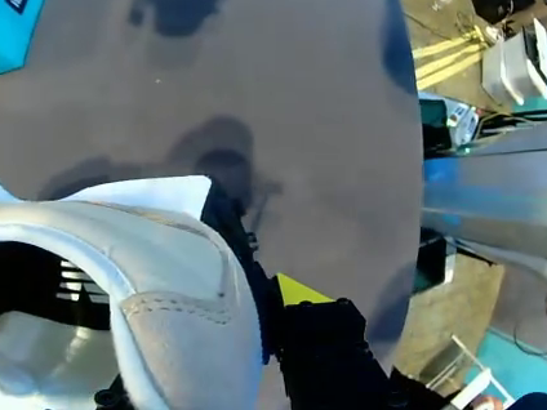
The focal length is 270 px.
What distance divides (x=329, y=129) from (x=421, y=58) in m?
1.37

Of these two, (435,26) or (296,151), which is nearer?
(296,151)

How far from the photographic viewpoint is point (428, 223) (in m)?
0.77

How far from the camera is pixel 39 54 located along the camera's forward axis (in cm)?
25.2

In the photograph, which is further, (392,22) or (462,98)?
(462,98)

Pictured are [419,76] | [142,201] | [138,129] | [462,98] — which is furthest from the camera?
[462,98]

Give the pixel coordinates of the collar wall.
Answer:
(177, 320)

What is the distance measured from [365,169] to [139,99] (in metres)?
0.32

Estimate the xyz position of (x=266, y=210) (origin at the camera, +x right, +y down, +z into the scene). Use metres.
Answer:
(-0.009, 0.007, 0.348)

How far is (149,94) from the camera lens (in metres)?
0.30

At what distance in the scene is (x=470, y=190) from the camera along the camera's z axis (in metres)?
0.57

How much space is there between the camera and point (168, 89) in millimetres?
306

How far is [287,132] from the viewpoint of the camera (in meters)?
0.34

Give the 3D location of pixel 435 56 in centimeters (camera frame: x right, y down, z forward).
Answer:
(100.8, -85.2, 125.6)

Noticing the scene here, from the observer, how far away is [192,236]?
8.0cm

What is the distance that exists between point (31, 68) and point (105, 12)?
0.15 m

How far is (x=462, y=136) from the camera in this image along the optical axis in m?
0.87

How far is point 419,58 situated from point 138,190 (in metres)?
1.65
